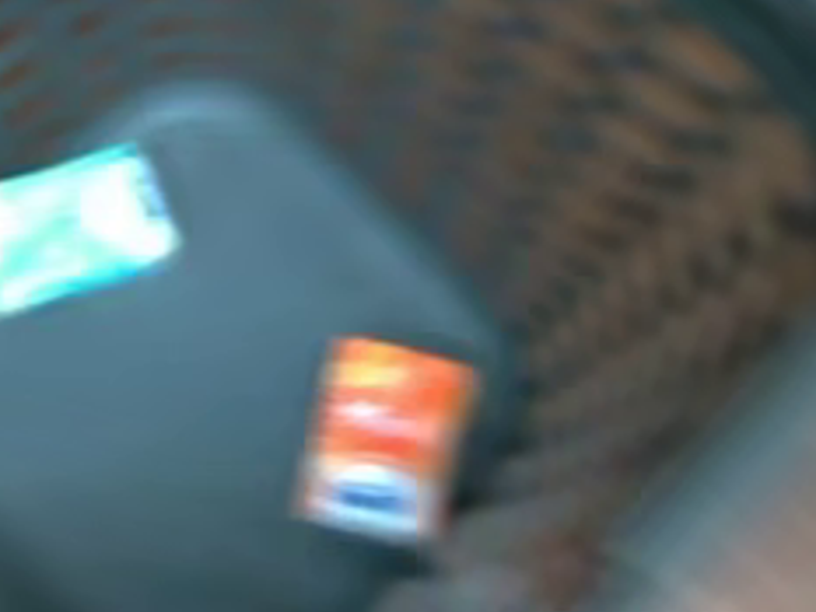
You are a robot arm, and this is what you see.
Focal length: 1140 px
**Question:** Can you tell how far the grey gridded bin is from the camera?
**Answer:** around 0.37 m

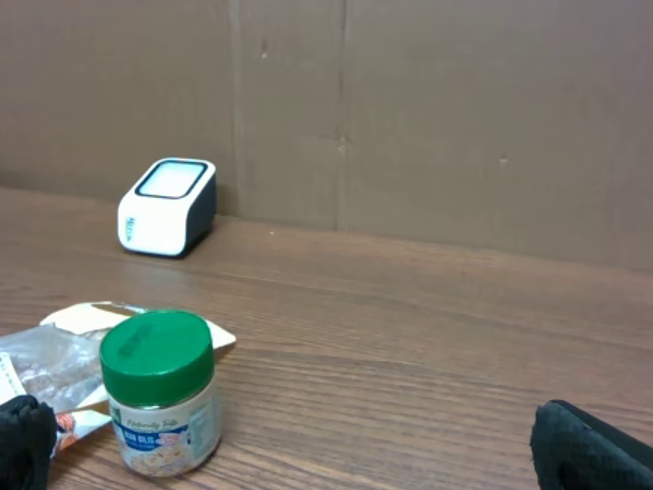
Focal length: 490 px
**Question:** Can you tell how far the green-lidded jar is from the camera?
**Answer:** around 0.27 m

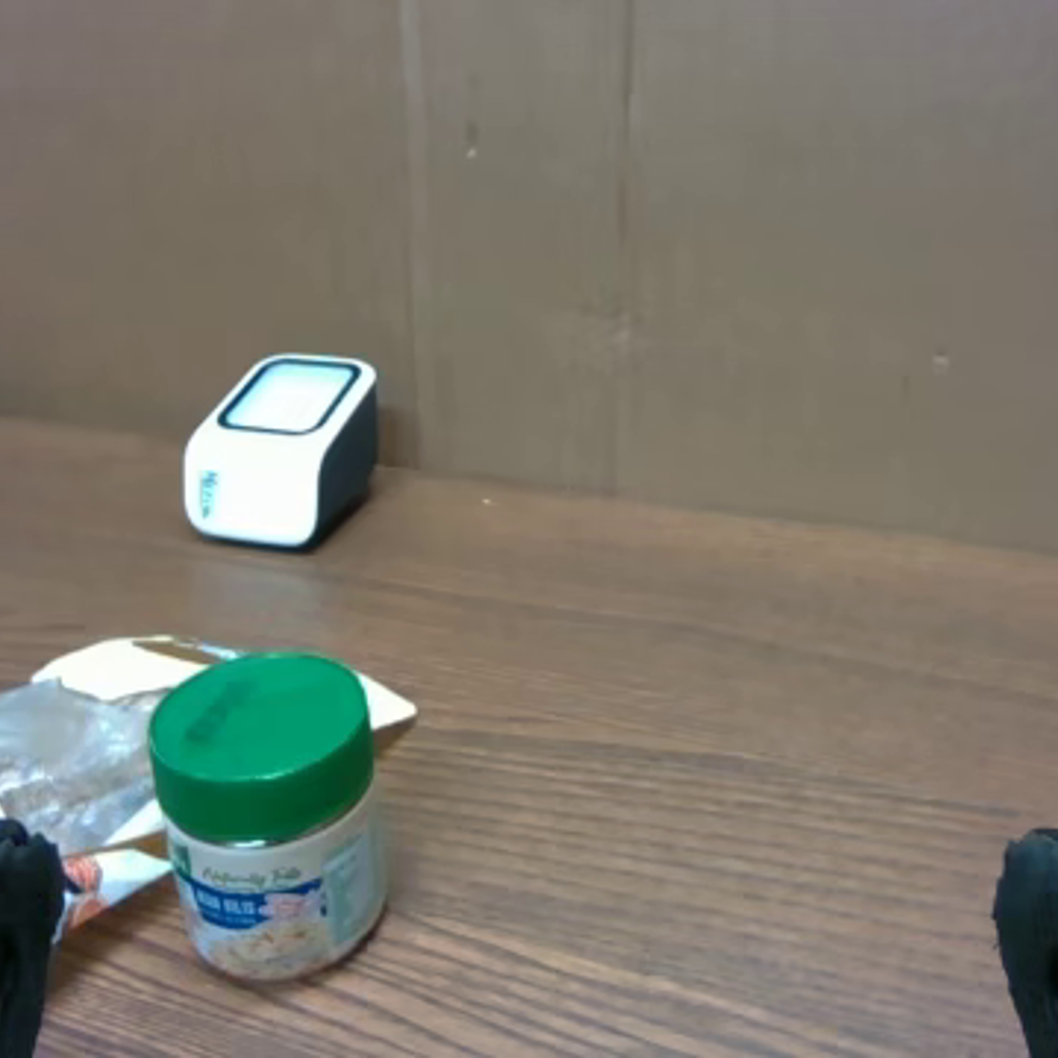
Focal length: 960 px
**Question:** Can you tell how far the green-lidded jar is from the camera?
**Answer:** around 0.28 m

